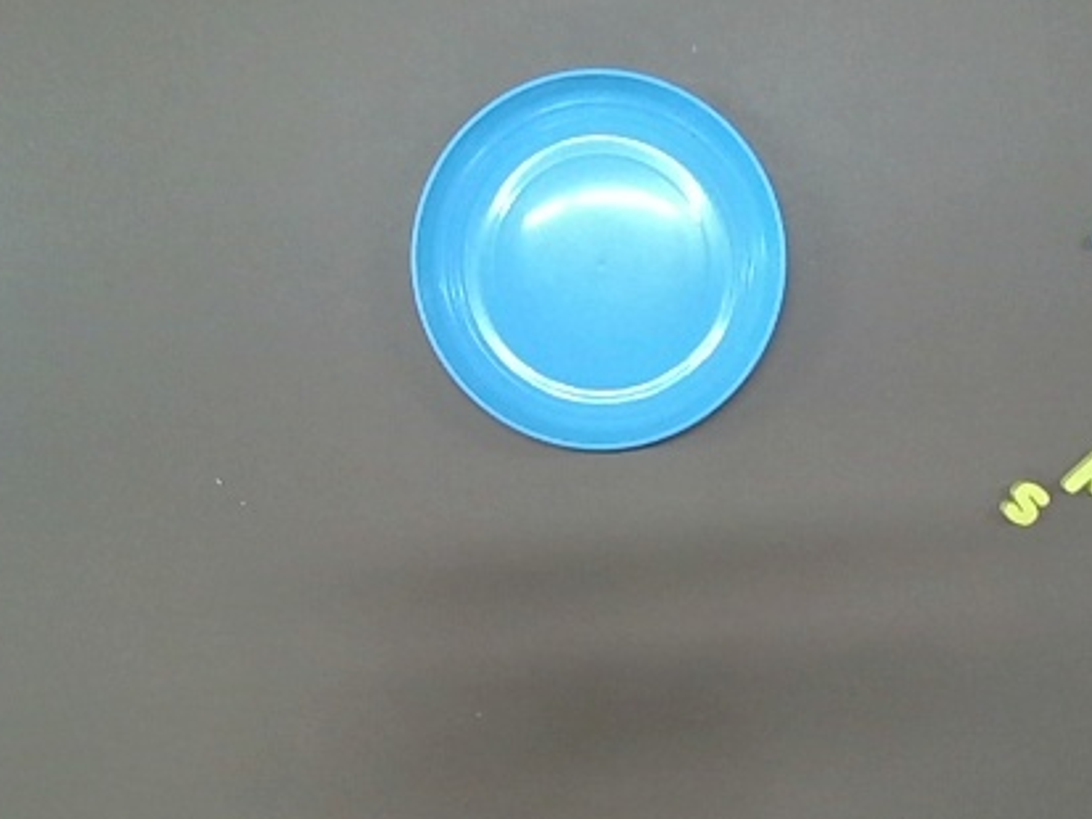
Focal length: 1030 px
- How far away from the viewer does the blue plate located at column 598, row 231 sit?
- The camera is 55.6 cm from the blue plate located at column 598, row 231.
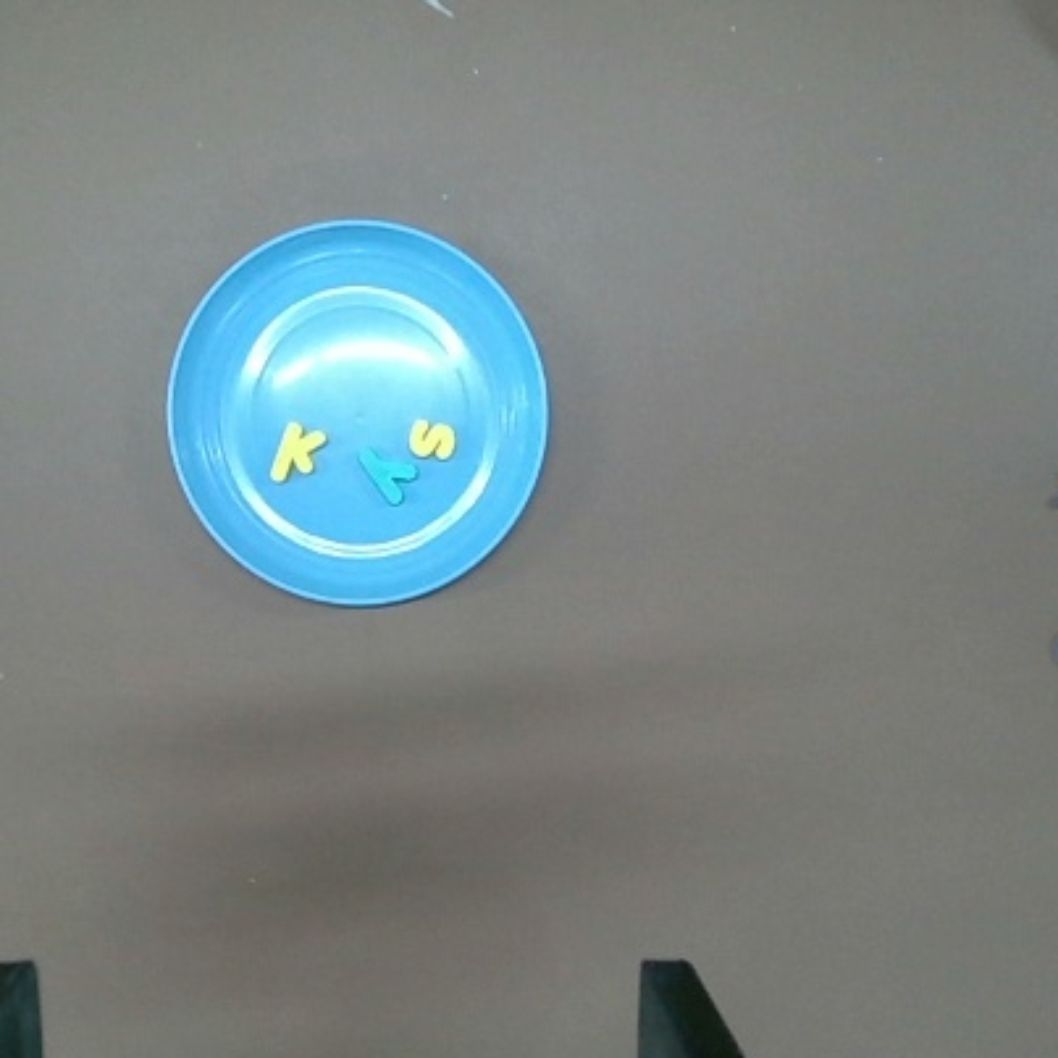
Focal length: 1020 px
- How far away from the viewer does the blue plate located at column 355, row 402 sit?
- The camera is 54.6 cm from the blue plate located at column 355, row 402.
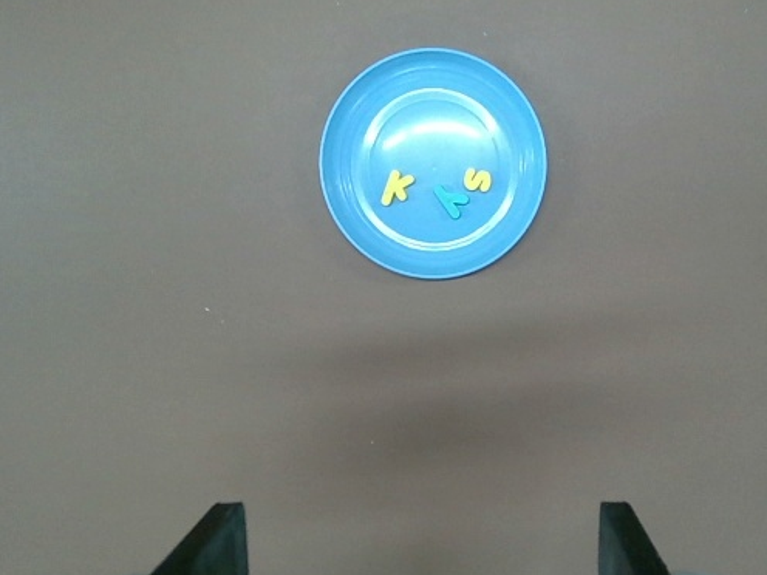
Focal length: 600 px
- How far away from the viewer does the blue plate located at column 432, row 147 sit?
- The camera is 53.8 cm from the blue plate located at column 432, row 147.
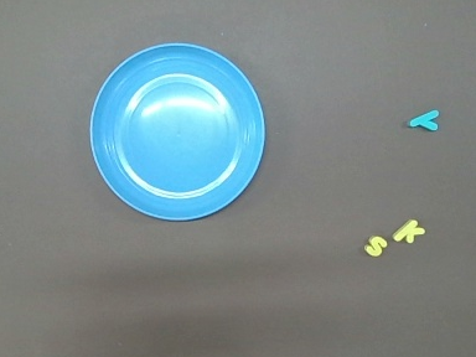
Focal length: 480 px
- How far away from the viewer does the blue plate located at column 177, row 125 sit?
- The camera is 56.0 cm from the blue plate located at column 177, row 125.
